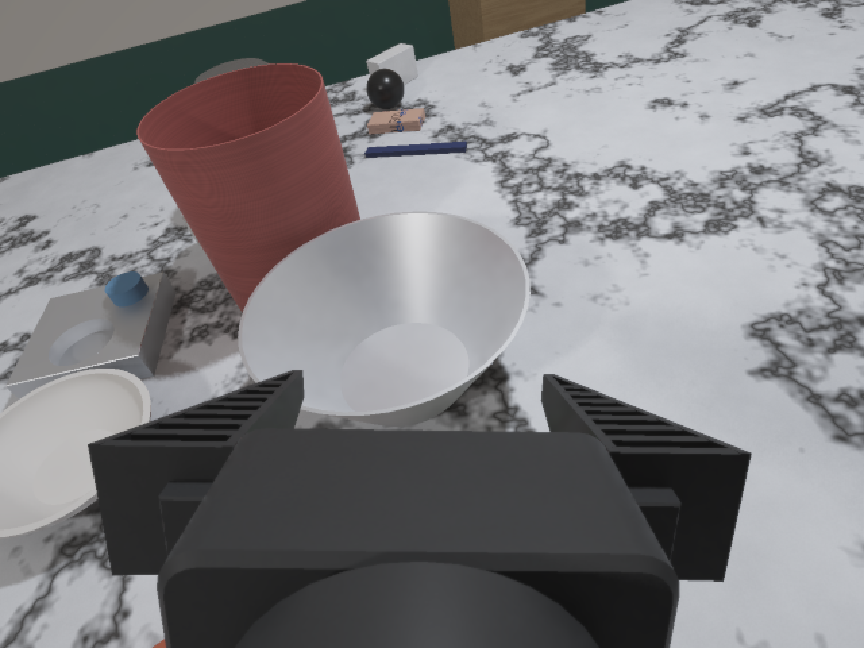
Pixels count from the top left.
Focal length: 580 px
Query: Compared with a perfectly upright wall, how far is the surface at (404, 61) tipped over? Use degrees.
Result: 0°
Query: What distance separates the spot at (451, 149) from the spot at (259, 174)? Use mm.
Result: 265 millimetres
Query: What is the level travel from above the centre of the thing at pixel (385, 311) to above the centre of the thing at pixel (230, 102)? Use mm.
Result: 147 millimetres
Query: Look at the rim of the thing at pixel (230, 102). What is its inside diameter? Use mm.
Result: 117 millimetres
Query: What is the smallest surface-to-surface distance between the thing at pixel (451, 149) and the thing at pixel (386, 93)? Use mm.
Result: 81 millimetres
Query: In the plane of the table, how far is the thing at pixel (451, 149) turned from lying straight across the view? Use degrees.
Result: 11°
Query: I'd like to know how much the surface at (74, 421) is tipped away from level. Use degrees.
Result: 32°
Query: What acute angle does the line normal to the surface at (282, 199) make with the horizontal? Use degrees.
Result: 1°
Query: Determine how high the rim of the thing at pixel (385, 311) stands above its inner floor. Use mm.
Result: 62 millimetres
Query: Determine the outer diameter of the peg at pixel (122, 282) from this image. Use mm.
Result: 27 millimetres
